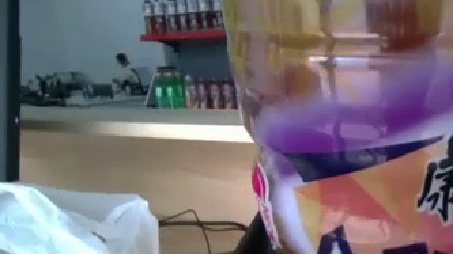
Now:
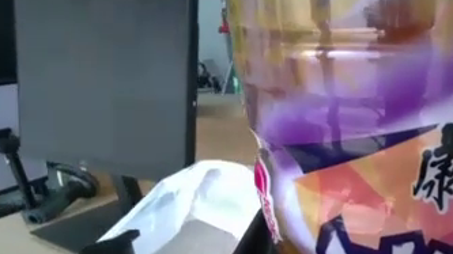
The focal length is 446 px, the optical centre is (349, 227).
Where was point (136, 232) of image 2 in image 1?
out of view
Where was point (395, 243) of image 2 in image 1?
moved
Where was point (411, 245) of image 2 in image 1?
moved
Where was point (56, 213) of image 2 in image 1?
out of view
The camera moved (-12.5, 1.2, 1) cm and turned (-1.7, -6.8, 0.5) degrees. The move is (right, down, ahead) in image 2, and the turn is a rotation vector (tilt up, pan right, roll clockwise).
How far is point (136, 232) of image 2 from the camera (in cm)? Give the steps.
Same point in image 1: out of view, so can't triangulate
Estimated depth ≈ 30.7 cm
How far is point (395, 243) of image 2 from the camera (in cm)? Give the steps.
Same point in image 1: it moved, so can't triangulate
Estimated depth ≈ 7.3 cm
